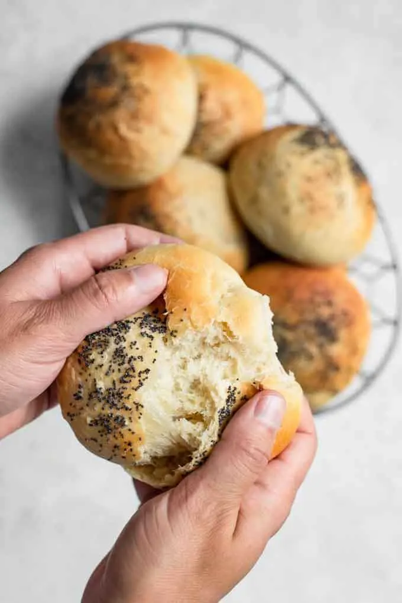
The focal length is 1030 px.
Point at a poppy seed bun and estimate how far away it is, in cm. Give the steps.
Pixel: (175, 369)
Edge pixels: (96, 453), (249, 290)
Apparent size = √((249 - 96)² + (453 - 290)²) = 224 px
Physical size ≈ 9.3 cm
Depth = focal length · physical size / apparent size = 1030 · 9.3 / 224 = 42.8 cm
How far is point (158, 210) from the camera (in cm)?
60.6
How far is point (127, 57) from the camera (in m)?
0.59
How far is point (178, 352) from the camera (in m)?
0.43
